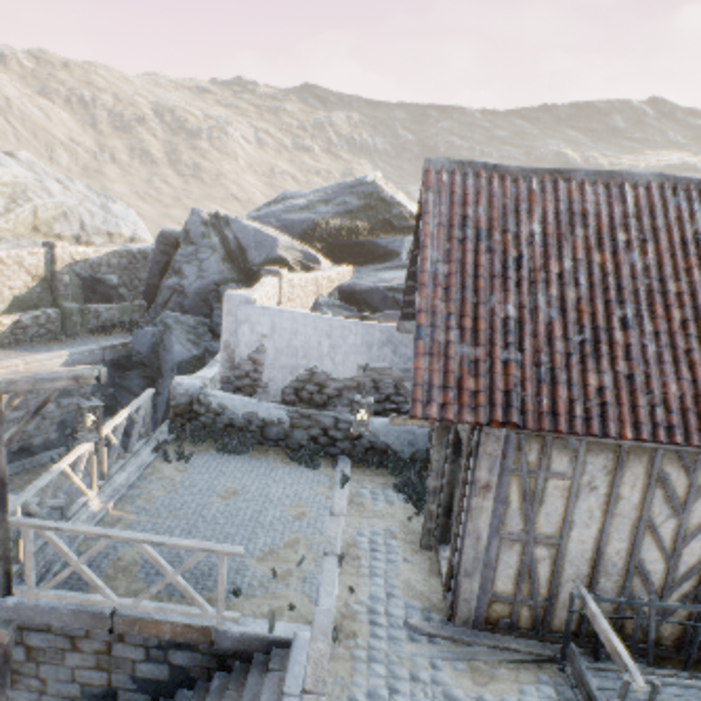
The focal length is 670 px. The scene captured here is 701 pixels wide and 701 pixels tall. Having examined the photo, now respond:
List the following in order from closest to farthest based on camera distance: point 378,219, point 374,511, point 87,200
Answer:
point 374,511 → point 378,219 → point 87,200

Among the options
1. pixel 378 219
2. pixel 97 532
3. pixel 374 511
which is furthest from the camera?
pixel 378 219

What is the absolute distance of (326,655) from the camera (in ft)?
25.8

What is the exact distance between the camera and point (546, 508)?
8354 millimetres

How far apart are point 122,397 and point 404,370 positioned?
49.4 ft

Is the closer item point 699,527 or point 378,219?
point 699,527

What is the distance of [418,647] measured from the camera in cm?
833

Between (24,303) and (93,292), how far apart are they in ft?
9.86

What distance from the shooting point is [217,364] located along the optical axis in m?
18.1

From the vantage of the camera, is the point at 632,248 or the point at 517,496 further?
the point at 632,248

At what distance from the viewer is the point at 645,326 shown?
28.9ft

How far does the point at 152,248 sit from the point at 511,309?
2233cm

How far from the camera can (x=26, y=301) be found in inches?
910

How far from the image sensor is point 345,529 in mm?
11285

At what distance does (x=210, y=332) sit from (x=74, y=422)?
542cm

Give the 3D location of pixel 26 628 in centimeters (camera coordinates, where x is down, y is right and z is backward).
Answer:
(374, -435, -847)

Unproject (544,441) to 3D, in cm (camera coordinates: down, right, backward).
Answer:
(113, 231, -815)

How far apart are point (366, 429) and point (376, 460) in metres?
4.05

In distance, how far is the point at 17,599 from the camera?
8.35m

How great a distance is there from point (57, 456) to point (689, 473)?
18244 millimetres

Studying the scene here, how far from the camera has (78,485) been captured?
1068 cm

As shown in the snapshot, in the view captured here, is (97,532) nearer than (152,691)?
Yes

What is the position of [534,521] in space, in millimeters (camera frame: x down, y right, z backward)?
(2159, 2266, -8362)
